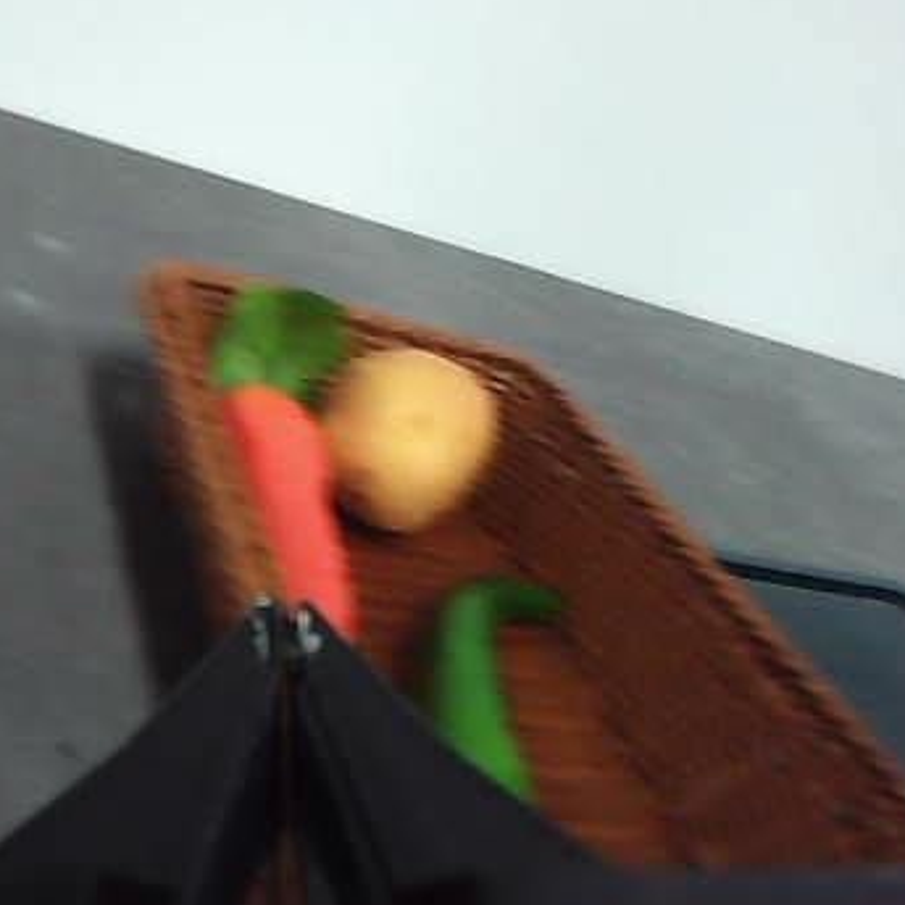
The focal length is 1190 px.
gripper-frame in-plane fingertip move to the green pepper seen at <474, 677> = Right by 5.2 centimeters / down by 11.5 centimeters
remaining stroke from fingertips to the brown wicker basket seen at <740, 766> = 18.3 centimeters
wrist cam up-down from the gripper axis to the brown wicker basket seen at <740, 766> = Down by 15.6 centimeters
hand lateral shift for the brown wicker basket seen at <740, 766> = Right by 13.6 centimeters
